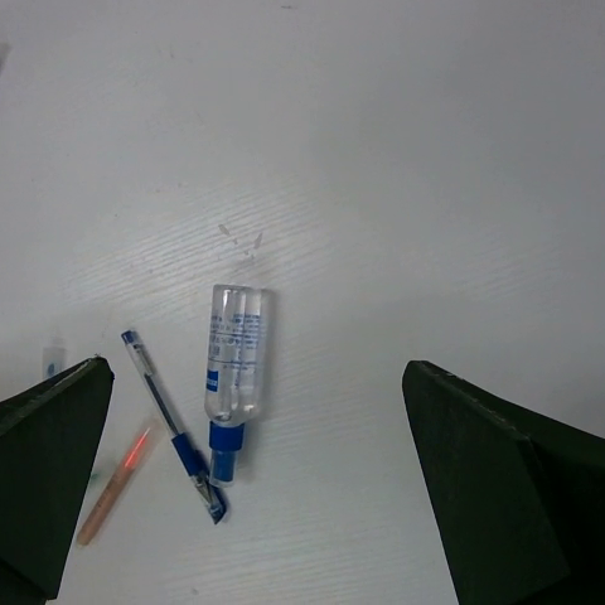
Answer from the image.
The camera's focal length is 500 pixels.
Horizontally, the orange pen located at 145,440 falls on this side of the gripper in the photo: left
For horizontal centring in the image, the blue pen located at 192,459 has to move to the right.
To avoid the blue cap located at 226,440, the gripper should sidestep right.
